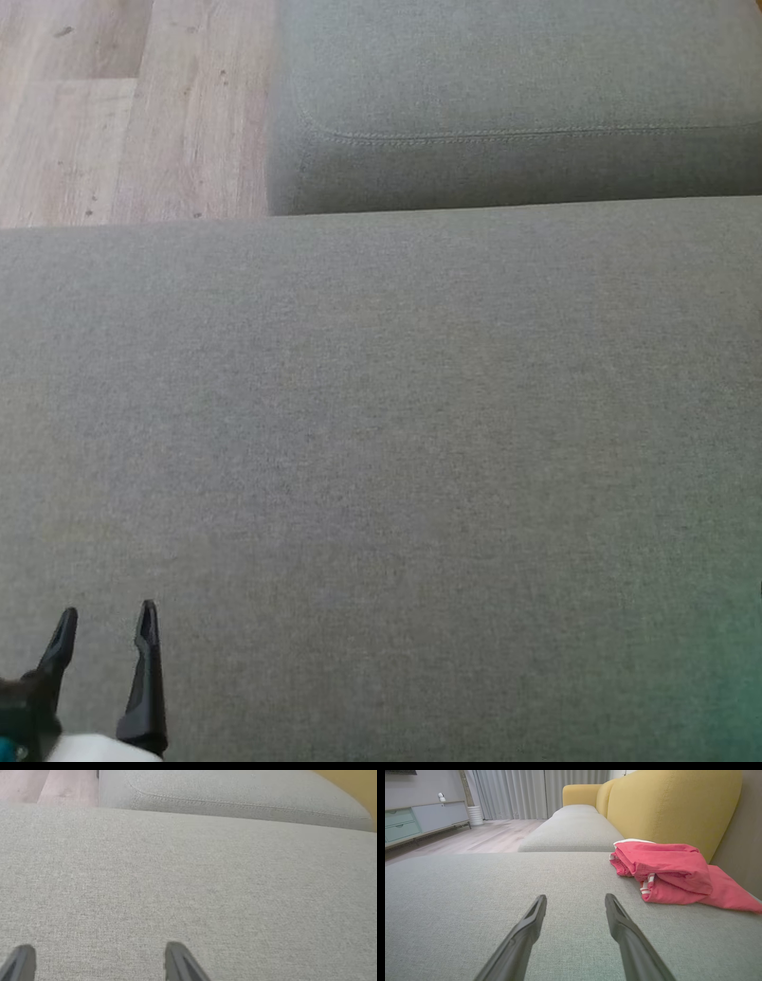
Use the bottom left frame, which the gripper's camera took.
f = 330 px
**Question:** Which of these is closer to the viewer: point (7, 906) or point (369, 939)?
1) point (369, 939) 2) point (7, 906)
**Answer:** 2)

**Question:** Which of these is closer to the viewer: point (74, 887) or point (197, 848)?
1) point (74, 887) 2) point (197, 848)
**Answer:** 1)

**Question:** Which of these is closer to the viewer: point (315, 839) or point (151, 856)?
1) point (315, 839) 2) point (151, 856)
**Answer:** 2)

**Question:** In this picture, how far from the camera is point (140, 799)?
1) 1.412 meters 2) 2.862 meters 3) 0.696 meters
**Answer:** 3)

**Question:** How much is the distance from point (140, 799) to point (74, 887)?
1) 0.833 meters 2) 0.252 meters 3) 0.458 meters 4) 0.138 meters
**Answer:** 3)

